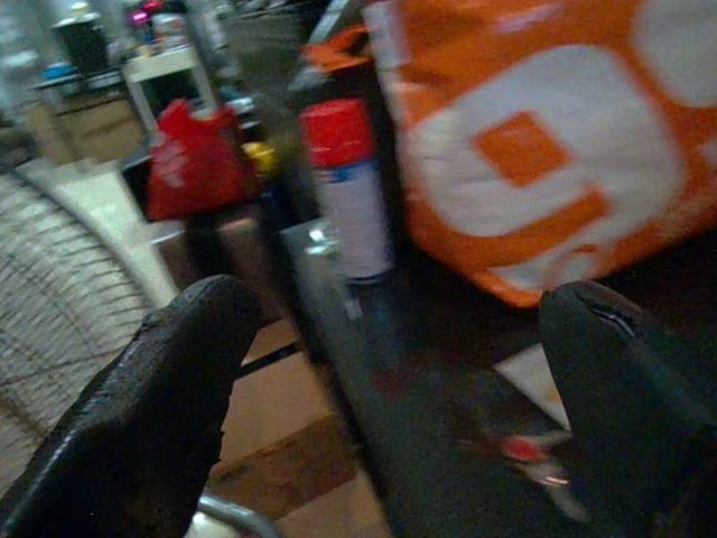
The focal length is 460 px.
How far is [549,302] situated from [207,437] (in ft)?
0.240

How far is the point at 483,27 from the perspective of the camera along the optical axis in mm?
333

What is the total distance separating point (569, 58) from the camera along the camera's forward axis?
1.111 feet

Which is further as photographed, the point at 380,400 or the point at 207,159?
the point at 207,159

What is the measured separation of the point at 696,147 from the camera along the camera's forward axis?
40.4 centimetres

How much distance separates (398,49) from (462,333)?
0.269 metres

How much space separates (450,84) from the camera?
0.359m

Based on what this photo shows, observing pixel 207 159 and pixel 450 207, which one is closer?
pixel 450 207

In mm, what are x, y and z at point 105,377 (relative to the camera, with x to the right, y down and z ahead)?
(-38, 14, 65)

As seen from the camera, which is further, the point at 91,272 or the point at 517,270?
the point at 517,270

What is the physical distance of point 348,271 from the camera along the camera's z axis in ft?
1.796

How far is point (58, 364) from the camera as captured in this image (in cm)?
30.3

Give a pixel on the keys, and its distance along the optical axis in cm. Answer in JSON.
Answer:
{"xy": [527, 452], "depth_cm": 33.2}

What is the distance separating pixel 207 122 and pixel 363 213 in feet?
2.166

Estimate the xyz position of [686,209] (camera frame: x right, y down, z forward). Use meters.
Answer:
(0.319, -0.071, 0.442)

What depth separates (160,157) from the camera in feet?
3.272

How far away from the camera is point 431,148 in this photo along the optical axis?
395 mm

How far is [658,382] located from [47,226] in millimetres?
336
